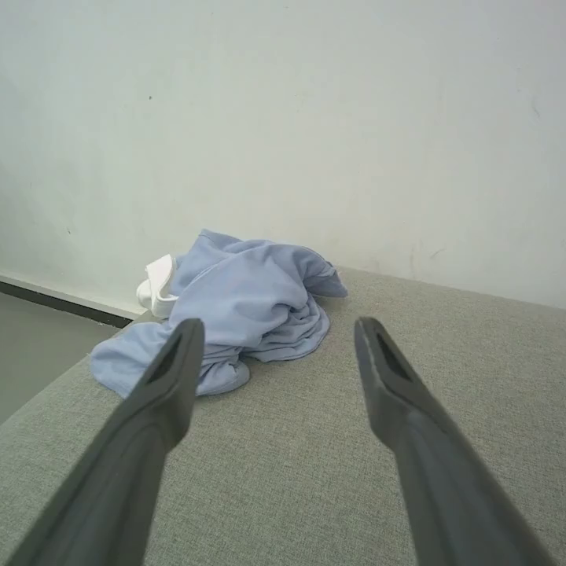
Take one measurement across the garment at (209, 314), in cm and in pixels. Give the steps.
Physical span ≈ 24.2 cm
Opposite edges: (91, 371), (324, 259)
Span in pixels = sqrt((324 - 91)^2 + (371 - 259)^2) = 259 px
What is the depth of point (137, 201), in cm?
84.6
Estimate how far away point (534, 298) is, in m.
0.62
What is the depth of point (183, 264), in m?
0.40
